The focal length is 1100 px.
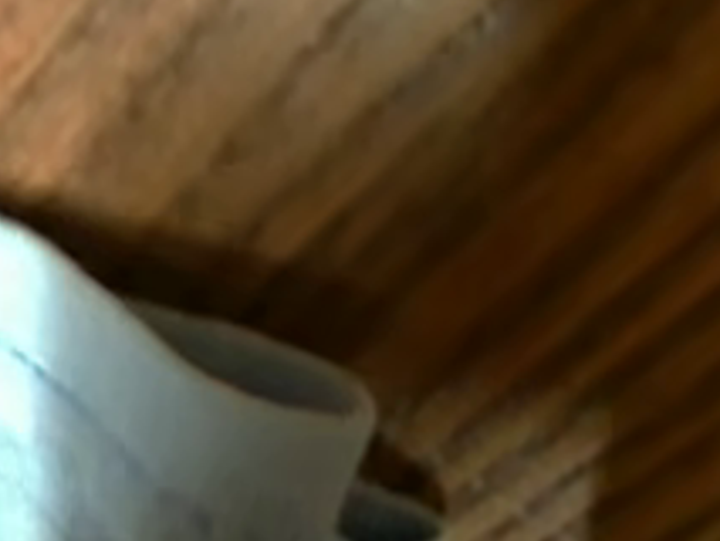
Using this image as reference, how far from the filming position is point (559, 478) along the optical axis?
3.25 inches

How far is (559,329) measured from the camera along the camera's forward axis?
7.7cm

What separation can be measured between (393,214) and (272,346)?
0.014 m

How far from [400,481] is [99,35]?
0.040m

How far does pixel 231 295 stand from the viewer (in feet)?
0.267

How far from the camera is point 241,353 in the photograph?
8.1cm

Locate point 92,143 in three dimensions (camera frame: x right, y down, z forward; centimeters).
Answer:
(-1.9, -0.9, 7.8)

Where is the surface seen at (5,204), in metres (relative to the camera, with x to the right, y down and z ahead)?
(-0.026, -0.005, 0.082)

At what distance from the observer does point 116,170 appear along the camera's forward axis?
0.079m

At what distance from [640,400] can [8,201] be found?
4.8 centimetres

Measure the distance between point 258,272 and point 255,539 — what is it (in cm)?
2.0

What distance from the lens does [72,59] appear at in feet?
0.248

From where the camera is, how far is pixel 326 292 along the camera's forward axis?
80 mm

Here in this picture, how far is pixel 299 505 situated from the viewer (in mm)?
79

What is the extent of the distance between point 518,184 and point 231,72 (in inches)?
0.81

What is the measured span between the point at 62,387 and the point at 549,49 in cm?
4.2

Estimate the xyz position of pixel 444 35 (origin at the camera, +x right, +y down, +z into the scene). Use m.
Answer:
(0.005, -0.015, 0.070)

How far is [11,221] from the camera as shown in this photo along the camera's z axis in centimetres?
8.2
